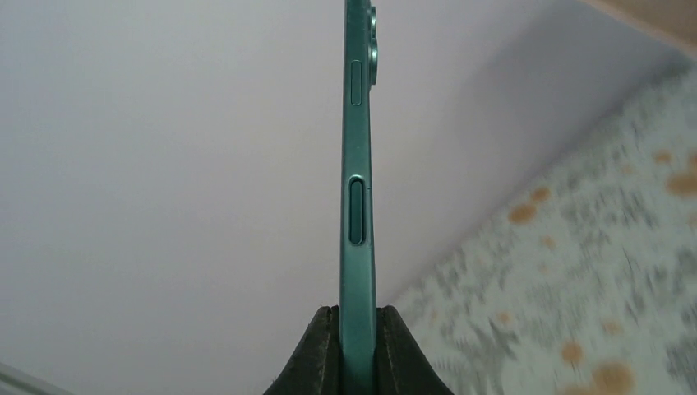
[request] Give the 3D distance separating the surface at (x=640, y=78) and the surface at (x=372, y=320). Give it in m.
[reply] ~0.660 meters
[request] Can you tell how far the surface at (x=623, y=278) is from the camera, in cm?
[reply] It's roughly 36.6 centimeters from the lens.
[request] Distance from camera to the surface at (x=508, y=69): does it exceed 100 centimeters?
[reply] No.
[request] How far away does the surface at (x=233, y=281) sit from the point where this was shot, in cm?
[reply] Maybe 48.3 centimeters.
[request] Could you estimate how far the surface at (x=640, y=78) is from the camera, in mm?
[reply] It's about 530 millimeters away.
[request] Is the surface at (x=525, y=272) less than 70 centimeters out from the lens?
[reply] Yes.
